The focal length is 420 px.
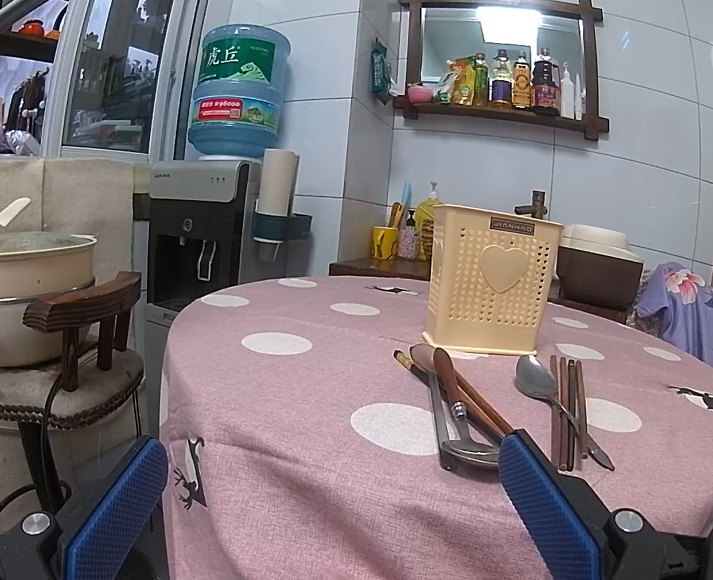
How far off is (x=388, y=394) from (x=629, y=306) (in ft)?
2.79

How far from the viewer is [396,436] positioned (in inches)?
9.81

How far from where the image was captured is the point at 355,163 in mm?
1196

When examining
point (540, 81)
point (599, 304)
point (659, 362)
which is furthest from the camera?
point (540, 81)

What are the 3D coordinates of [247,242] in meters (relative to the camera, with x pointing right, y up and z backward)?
(-0.274, 0.123, -1.018)

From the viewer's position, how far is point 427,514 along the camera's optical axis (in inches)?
7.01

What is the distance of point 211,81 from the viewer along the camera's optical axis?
96.4cm

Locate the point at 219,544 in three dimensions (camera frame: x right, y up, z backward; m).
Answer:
(-0.081, -0.151, -0.202)

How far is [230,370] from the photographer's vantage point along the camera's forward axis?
0.33 meters

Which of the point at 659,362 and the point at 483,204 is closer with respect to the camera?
the point at 659,362

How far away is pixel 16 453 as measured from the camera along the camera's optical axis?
26.13 inches

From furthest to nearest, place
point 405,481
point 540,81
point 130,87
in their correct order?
1. point 540,81
2. point 130,87
3. point 405,481

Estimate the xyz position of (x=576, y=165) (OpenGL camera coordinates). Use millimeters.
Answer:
(769, 443, -1251)

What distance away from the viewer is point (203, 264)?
1.03 m

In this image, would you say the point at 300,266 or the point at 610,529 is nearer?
the point at 610,529

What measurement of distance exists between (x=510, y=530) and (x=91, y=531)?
0.590ft

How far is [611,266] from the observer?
0.83 metres

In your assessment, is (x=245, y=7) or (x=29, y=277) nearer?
(x=29, y=277)

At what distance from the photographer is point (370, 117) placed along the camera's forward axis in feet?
4.10

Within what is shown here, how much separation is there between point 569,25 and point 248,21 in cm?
116.5

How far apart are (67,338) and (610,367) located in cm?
67.8

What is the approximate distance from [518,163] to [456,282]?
3.621 ft

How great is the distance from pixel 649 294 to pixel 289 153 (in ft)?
3.11
